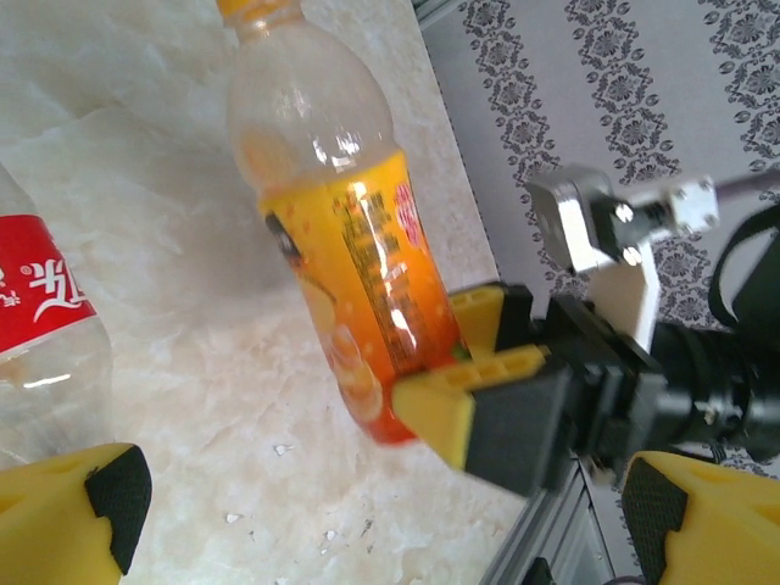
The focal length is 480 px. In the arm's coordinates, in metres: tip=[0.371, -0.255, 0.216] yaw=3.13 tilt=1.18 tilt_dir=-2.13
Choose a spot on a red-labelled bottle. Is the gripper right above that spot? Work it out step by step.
Red-labelled bottle: at (37, 329)
Where the gripper would land: (23, 501)
Gap right in the picture ≈ -0.031 m (as if seen from straight overhead; perspective puts the point's pixel right of the landing spot)
Gap up in the picture ≈ 0.054 m
Picture right, in the arm's axes = (cos(yaw), sin(yaw)) = (cos(3.13), sin(3.13)) = (-1.000, 0.012)
Picture up, in the arm's axes = (-sin(yaw), cos(yaw)) = (-0.012, -1.000)
Move = gap right × picture right + gap up × picture up = -0.031 × (-1.000, 0.012) + 0.054 × (-0.012, -1.000) = (0.030, -0.054) m
Goal = tip + move = (0.371, -0.255) + (0.030, -0.054) = (0.401, -0.309) m
Distance to move = √(0.030² + (-0.054)²) = 0.062 m
Lined up (within 0.02 m)? 0.062 ≥ 0.02, so no
